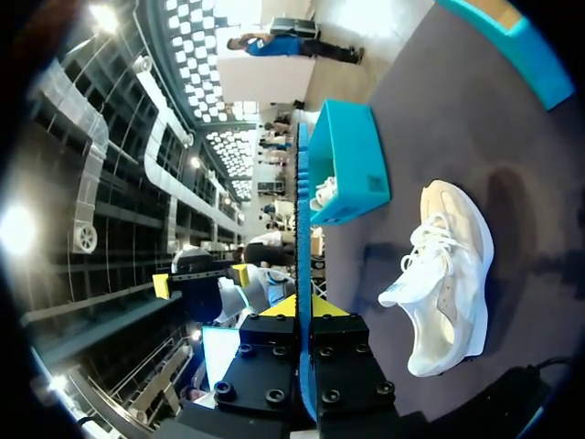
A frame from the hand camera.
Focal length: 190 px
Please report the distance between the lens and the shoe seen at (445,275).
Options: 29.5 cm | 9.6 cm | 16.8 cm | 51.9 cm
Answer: 16.8 cm
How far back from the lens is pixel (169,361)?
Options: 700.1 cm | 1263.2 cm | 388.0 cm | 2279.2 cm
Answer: 388.0 cm
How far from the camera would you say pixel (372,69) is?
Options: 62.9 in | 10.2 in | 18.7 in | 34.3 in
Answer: 62.9 in
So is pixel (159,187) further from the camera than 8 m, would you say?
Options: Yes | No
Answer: No
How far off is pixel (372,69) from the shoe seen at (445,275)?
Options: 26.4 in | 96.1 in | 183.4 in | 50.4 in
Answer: 96.1 in
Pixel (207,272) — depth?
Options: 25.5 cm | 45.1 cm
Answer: 25.5 cm
